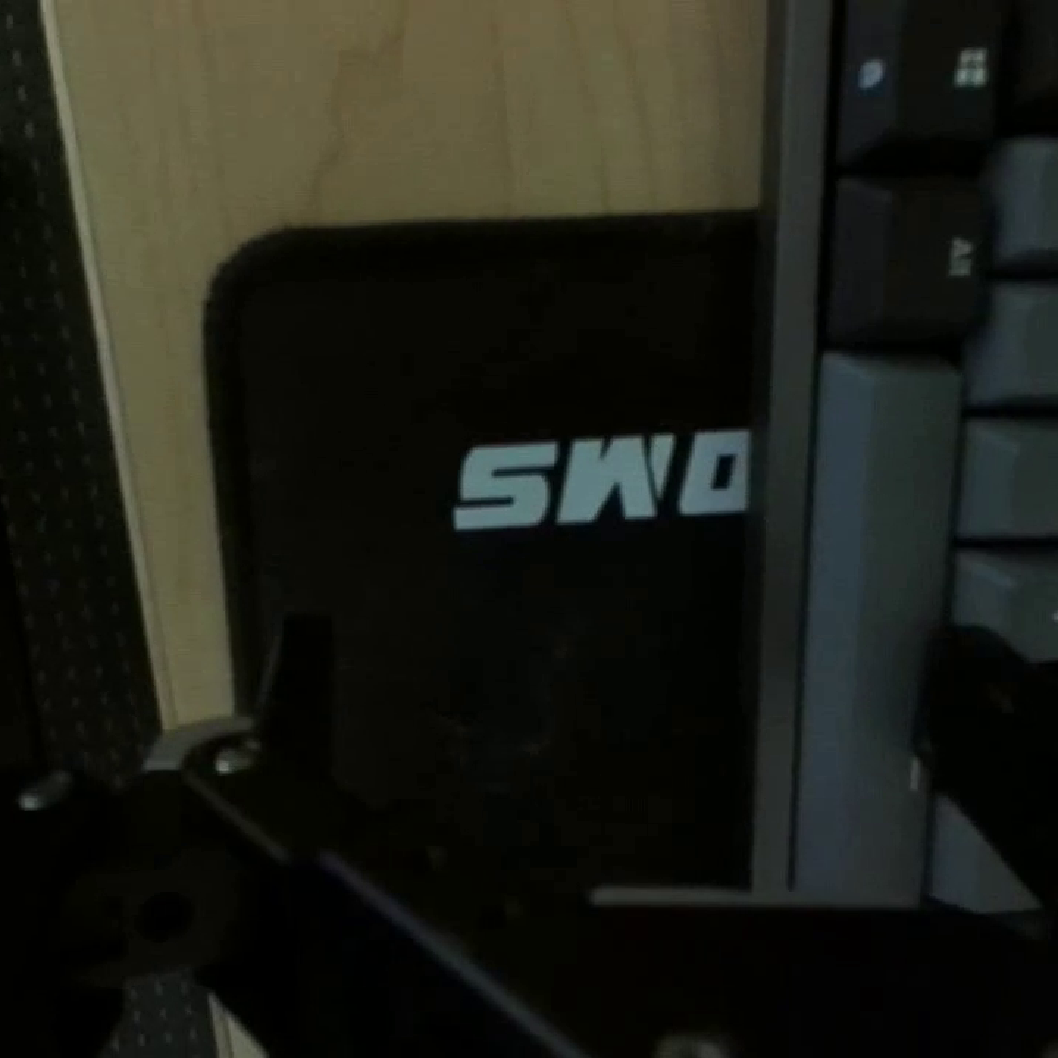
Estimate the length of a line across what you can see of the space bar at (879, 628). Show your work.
Actual size ≈ 1.7 cm
Edge pixels: (806, 624), (927, 631)
Size in the image = sqrt((927 - 806)^2 + (631 - 624)^2) = 121 px
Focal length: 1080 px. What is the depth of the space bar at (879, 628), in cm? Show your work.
Distance from the camera = focal length * actual size / size in the image = 1080 * 1.7 / 121 = 15.2 cm
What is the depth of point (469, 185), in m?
0.17
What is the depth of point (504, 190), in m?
0.17
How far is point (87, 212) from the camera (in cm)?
16.7
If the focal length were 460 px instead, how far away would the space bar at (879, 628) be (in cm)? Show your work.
Distance from the camera = focal length * actual size / size in the image = 460 * 1.7 / 121 = 6.5 cm
